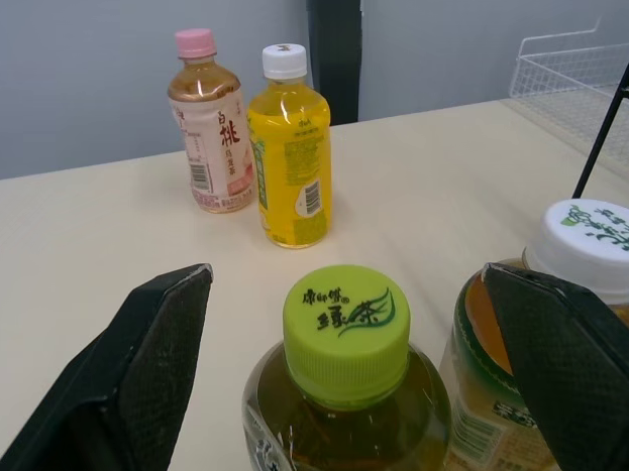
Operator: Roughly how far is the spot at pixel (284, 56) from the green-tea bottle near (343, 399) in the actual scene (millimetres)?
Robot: 232 mm
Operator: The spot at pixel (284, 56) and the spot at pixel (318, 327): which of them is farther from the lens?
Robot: the spot at pixel (284, 56)
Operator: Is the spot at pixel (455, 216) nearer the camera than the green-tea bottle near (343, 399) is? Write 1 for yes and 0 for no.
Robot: 0
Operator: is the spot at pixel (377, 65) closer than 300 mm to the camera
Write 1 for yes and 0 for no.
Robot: 0
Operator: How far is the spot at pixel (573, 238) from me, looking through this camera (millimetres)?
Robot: 103 mm
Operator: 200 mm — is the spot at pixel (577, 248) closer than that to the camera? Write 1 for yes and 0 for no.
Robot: 1
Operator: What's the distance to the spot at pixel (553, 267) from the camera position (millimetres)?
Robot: 108 mm
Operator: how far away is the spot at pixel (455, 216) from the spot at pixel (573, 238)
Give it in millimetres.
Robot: 271 mm
